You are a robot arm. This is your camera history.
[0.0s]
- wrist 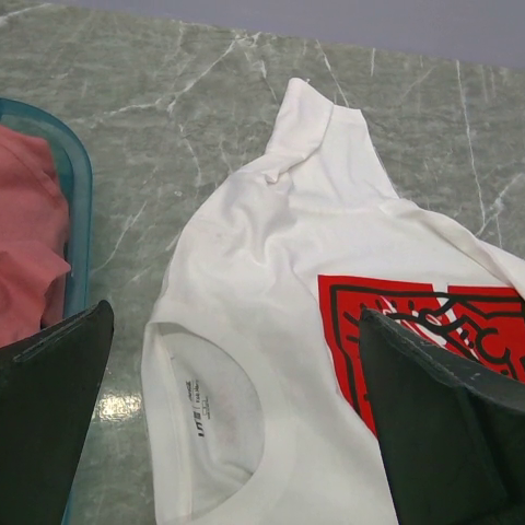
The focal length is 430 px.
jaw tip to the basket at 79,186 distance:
228 millimeters
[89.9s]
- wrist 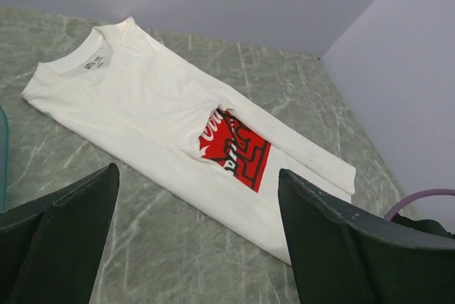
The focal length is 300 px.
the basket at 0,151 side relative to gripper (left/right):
Left
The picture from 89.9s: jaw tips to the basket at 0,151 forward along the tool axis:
111 millimeters
